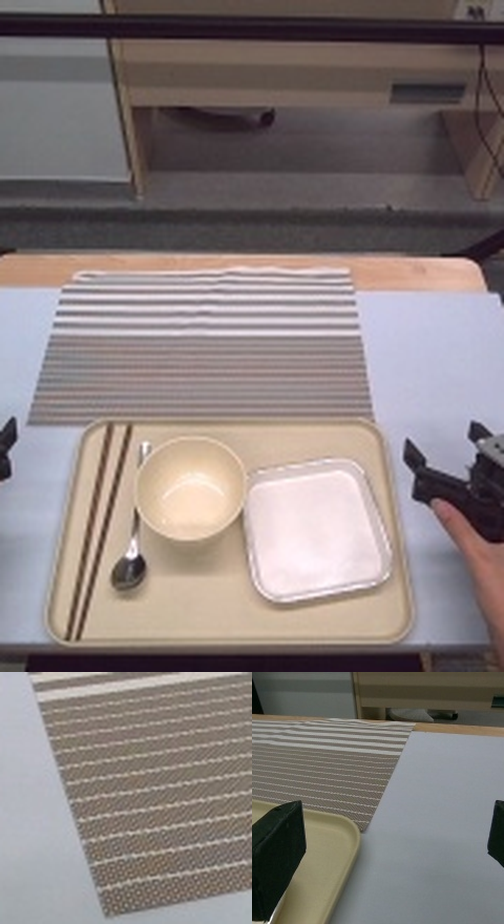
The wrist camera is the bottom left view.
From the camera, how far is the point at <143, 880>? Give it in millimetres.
213
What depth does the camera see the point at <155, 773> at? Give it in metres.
0.263
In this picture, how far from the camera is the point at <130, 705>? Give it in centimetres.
30.7
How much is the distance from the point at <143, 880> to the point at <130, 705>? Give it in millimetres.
126
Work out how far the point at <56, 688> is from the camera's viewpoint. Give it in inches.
12.7
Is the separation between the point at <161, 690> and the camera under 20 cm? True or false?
False.
